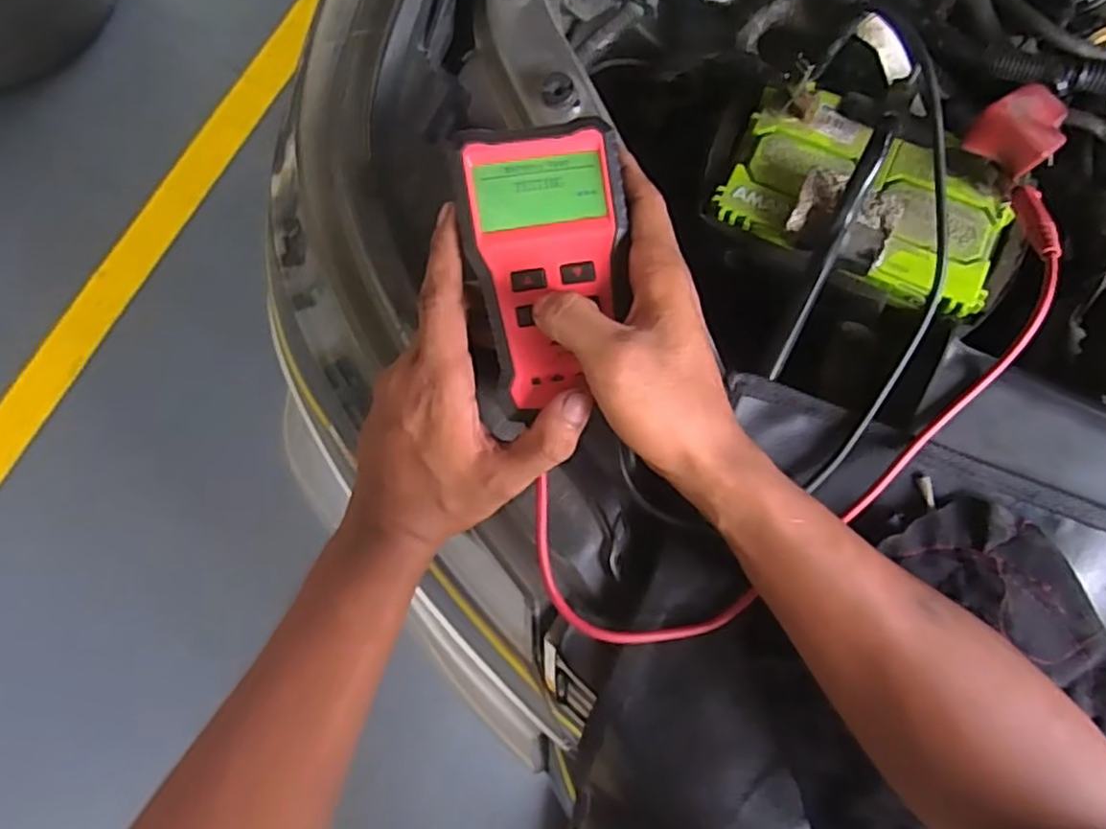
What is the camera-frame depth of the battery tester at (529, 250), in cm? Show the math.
Edge pixels: (494, 132), (535, 415)
Physical size across the line of sight ≈ 14.7 cm
Size in the image = √((535 − 494)² + (415 − 132)²) = 286 px
Focal length ≈ 700 px
Depth = focal length × physical size ÷ size in the image = 700 × 14.7 ÷ 286 = 36.0 cm
